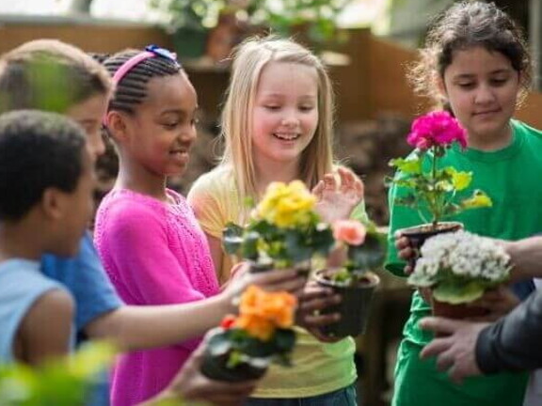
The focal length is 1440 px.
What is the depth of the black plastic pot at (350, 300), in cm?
281.2
